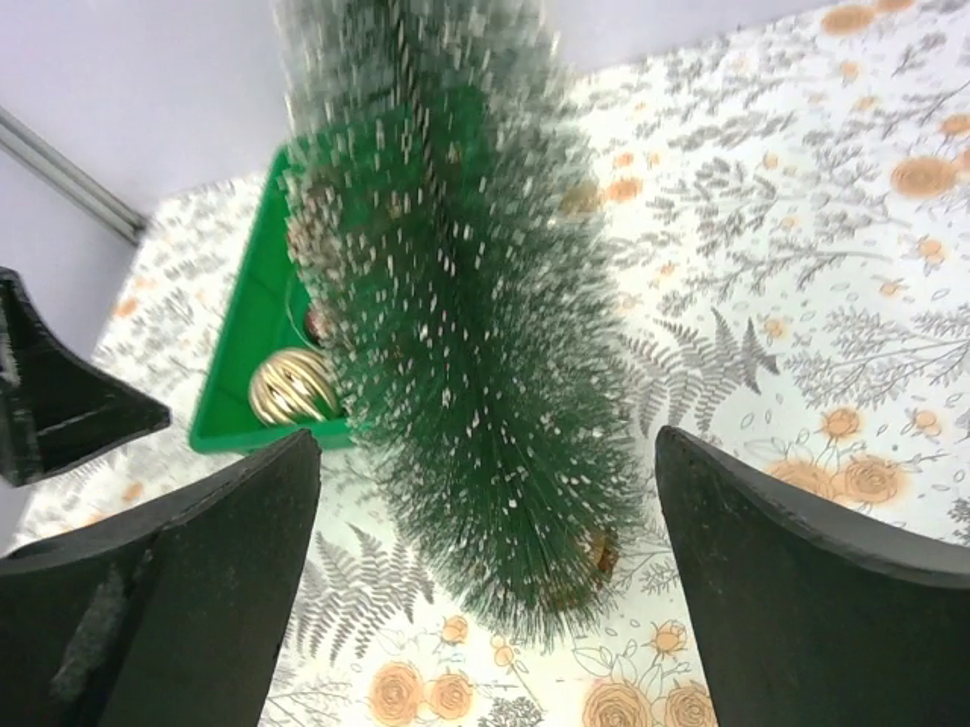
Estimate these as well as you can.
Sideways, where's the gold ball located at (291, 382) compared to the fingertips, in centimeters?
Left 15.5 centimeters.

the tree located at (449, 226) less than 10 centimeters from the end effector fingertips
Yes.

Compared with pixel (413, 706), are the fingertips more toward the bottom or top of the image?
Top.

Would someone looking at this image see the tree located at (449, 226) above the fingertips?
Yes.

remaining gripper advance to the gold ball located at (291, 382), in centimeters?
21.4 centimeters.

